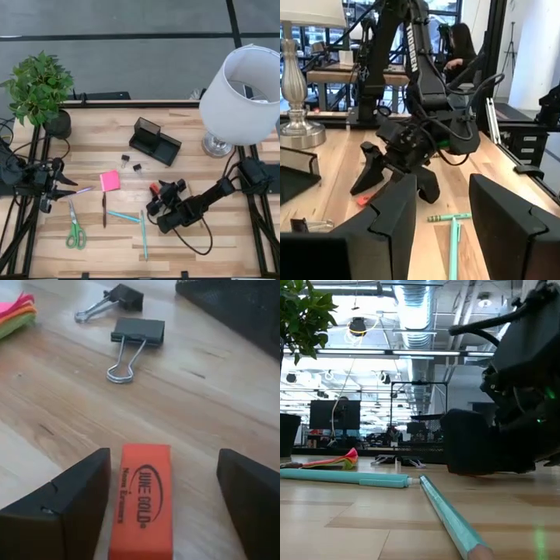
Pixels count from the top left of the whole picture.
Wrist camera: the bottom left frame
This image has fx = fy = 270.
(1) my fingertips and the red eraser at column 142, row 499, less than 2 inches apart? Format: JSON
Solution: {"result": true}
